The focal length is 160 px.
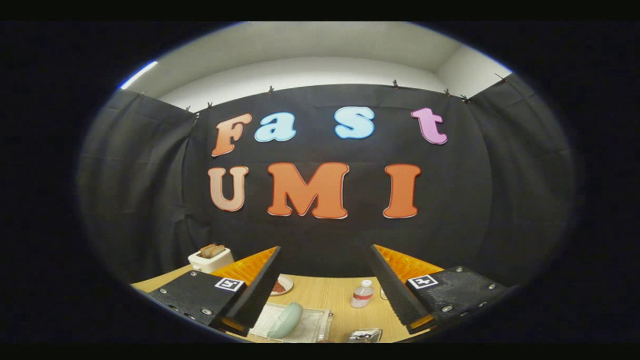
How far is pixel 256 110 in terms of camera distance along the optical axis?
2.669ft

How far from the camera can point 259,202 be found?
77.9 centimetres

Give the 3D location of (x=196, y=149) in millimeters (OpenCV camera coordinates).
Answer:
(-796, -254, 843)

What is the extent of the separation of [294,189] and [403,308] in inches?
27.88

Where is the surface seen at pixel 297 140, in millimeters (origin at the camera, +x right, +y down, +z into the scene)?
(-104, -194, 762)

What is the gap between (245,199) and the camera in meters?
0.795

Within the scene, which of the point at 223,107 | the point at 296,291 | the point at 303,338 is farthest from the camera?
the point at 223,107

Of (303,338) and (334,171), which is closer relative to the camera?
(303,338)

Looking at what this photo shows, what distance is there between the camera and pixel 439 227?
626 millimetres

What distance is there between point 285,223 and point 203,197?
606mm

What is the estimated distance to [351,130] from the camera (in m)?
0.725

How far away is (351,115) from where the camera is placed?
28.67 inches

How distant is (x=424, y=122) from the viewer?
66.6 cm

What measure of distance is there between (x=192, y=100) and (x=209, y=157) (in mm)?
700

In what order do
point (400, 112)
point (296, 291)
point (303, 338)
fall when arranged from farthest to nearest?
point (400, 112), point (296, 291), point (303, 338)

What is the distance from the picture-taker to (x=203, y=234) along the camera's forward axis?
2.703 ft

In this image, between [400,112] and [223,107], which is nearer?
[400,112]

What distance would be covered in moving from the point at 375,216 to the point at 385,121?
452 mm

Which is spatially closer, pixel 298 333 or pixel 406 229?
pixel 298 333

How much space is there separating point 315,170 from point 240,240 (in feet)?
1.850

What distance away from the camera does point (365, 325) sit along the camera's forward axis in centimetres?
34.2

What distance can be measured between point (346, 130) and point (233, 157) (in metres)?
0.612

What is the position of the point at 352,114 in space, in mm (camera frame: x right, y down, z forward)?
(156, -320, 728)
